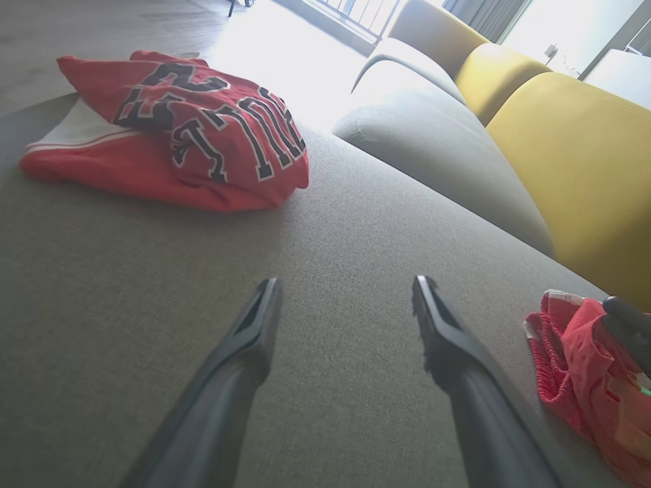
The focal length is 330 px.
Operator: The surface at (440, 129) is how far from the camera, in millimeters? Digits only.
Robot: 811
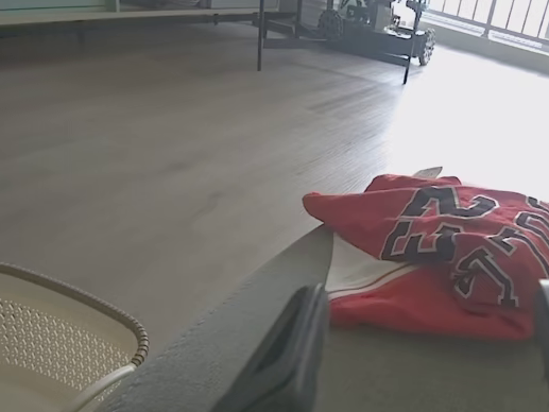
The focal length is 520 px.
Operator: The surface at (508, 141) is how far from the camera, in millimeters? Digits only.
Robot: 1708
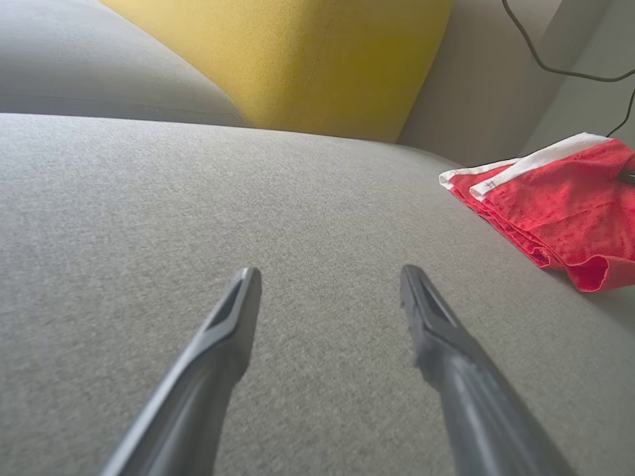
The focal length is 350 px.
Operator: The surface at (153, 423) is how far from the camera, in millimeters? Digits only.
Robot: 62
